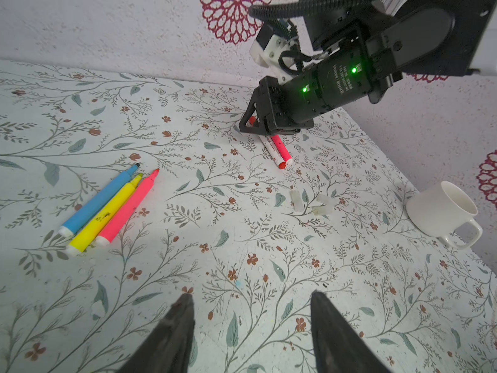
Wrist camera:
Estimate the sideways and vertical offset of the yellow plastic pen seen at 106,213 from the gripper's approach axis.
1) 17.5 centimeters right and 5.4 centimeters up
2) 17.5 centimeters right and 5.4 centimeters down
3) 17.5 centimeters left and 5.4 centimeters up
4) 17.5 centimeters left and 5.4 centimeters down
4

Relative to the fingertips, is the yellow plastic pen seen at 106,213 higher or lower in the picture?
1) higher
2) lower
1

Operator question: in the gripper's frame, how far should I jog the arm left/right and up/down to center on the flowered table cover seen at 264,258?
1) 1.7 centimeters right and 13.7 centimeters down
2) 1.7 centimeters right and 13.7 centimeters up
1

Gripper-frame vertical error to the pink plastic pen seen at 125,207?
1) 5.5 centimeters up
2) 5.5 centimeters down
2

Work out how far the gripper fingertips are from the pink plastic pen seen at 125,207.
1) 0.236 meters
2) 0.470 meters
1

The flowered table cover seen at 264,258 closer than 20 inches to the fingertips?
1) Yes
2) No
1

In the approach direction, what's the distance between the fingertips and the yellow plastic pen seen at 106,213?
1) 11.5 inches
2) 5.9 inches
2

